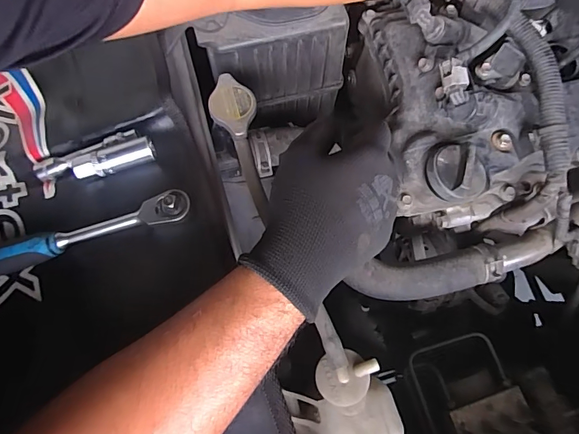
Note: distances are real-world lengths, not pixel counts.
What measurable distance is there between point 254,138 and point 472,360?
363 mm

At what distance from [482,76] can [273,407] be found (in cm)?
35.8

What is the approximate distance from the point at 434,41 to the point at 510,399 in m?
0.386

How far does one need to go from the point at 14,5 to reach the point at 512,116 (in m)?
0.409

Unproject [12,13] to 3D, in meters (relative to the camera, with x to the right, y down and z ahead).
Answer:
(-0.134, -0.099, 0.201)

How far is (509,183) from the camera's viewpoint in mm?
425

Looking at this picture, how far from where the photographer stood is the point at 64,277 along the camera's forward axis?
34.1cm

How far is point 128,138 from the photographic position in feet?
1.183

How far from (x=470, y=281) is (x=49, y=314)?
39.6 centimetres

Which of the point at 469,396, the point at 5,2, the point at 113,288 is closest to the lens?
the point at 5,2

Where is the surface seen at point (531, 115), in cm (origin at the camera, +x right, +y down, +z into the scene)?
(24.5, -10.3, 41.5)

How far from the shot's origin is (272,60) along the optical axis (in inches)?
16.53

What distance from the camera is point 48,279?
343 mm

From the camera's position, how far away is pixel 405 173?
389 millimetres

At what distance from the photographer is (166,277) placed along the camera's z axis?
0.332 m

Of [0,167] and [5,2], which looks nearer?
[5,2]

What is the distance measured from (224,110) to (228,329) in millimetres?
210

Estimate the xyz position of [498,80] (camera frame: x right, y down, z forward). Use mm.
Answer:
(209, -137, 412)

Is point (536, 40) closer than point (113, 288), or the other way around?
point (113, 288)

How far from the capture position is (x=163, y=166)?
0.362m

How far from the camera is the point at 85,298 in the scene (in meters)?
0.333

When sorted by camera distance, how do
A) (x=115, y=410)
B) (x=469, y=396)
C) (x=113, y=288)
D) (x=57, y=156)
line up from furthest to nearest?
1. (x=469, y=396)
2. (x=57, y=156)
3. (x=113, y=288)
4. (x=115, y=410)

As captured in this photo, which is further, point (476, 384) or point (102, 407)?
point (476, 384)
